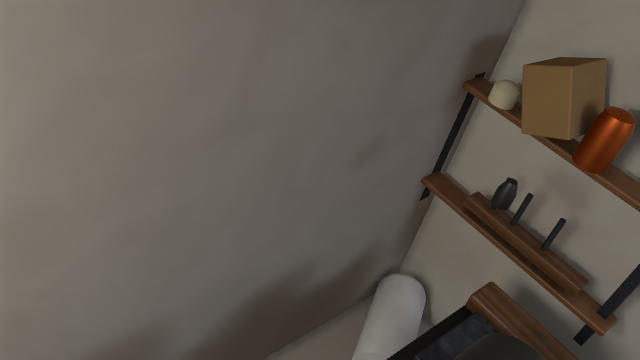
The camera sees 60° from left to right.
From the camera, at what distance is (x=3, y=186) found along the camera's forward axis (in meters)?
1.15

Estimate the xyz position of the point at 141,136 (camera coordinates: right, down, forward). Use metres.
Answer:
(-0.415, -0.101, 1.298)

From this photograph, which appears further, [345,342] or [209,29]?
[345,342]

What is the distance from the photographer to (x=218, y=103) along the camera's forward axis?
1.39 meters

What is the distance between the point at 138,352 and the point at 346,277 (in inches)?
42.09

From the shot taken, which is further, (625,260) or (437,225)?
(437,225)

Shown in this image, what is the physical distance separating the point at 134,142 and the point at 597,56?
157.0 centimetres

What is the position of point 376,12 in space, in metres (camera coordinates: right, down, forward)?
(0.158, -0.468, 1.561)

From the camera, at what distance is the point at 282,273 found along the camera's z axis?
7.201ft

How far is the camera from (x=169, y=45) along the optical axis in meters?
1.19

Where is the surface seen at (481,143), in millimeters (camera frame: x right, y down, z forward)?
(698, -158, 2413)

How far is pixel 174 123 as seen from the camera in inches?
52.68

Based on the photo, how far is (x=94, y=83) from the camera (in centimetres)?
113.1

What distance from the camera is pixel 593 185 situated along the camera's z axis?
208.3cm

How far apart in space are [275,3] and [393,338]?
175.2 centimetres

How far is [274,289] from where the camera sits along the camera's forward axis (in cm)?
223.8

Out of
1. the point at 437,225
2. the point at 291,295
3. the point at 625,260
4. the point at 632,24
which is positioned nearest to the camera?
the point at 632,24

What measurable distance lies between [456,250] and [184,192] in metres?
1.60

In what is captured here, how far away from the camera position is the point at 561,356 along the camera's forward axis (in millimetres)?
1943

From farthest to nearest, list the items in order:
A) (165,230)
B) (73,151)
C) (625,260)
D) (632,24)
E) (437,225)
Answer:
(437,225) → (625,260) → (632,24) → (165,230) → (73,151)

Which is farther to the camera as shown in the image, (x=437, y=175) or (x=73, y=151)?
(x=437, y=175)

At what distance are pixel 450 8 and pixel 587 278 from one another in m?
1.22

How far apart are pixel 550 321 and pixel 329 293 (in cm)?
97.9
